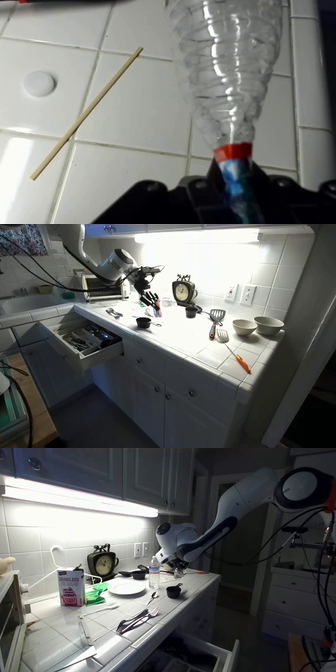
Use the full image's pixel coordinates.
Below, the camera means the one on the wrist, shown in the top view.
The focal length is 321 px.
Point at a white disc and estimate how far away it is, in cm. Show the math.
Location: (39, 84)
Opposite edges: (24, 84), (54, 84)
Span in the image = 54 - 24 = 30 px
Real span ≈ 3.2 cm
Distance from the camera = focal length * real span / span in the image = 321 * 3.2 / 30 = 34.2 cm
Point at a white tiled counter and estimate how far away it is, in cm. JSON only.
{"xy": [130, 116], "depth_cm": 33.0}
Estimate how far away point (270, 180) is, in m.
0.13
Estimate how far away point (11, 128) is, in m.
0.32
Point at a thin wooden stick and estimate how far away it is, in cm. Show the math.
Location: (86, 113)
Opposite edges: (31, 179), (141, 46)
Span in the image = sqrt((141 - 31)^2 + (179 - 46)^2) = 173 px
Real span ≈ 18.5 cm
Distance from the camera = focal length * real span / span in the image = 321 * 18.5 / 173 = 34.3 cm
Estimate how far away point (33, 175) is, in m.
0.30
